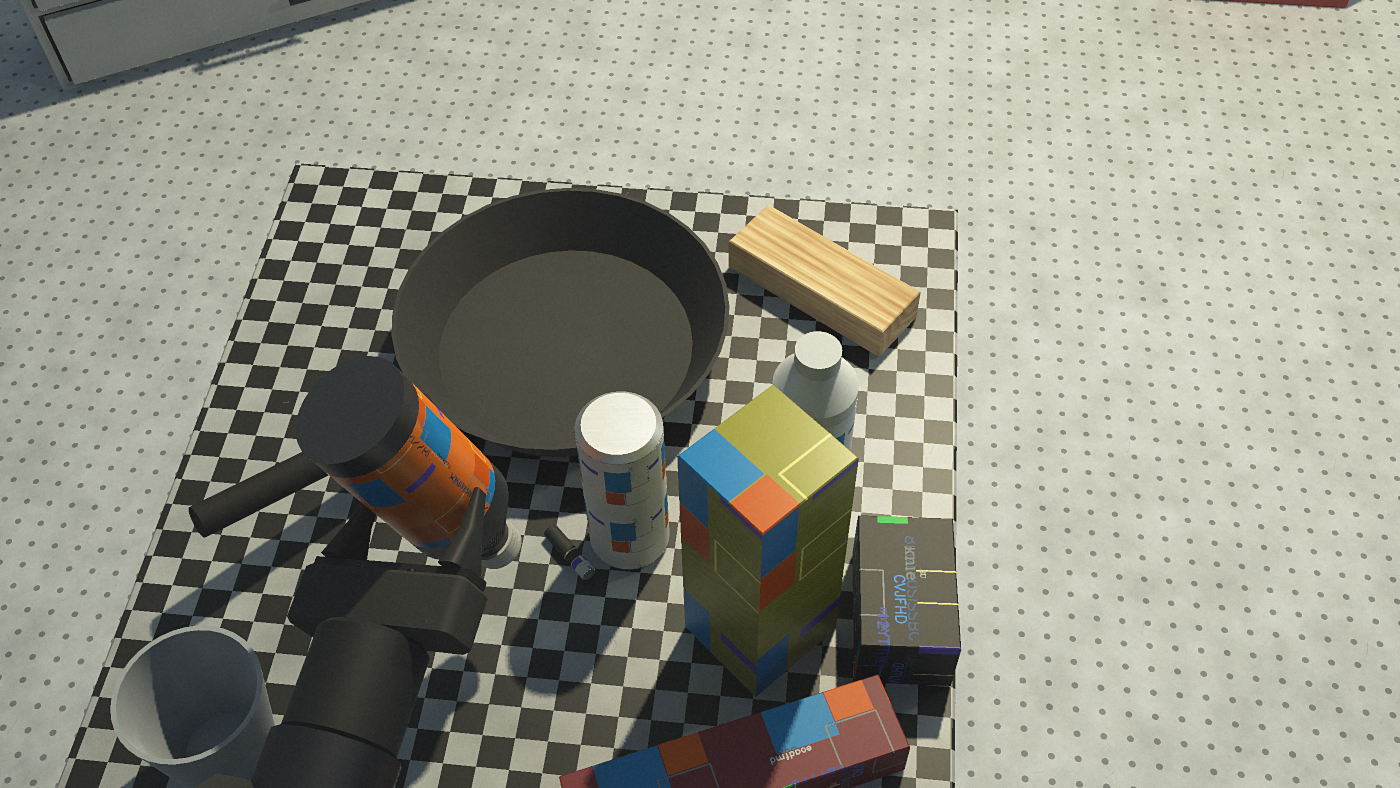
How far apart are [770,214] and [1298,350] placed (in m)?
1.053

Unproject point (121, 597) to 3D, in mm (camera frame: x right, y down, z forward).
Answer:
(-670, 236, 1679)

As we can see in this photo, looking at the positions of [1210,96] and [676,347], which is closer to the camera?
[676,347]

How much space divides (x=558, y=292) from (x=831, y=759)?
0.425 m

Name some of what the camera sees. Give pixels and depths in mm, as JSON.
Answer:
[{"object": "pan", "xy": [538, 326], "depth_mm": 1075}, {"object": "battery", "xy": [569, 552], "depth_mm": 954}]

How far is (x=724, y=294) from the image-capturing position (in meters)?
1.037

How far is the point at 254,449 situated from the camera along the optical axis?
1018mm

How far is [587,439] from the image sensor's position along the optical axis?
0.857 meters

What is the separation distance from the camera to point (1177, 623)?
64.63 inches

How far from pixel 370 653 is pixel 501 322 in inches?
15.22

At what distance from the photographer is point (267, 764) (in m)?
0.716

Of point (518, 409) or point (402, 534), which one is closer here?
point (402, 534)

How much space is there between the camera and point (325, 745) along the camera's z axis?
712 mm

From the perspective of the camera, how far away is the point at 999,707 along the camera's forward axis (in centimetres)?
158.5

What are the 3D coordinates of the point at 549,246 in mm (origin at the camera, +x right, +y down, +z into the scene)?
(-116, -114, 1116)

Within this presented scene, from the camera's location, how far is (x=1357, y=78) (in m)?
2.169

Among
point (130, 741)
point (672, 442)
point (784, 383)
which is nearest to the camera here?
point (130, 741)

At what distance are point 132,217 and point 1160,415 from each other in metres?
1.417
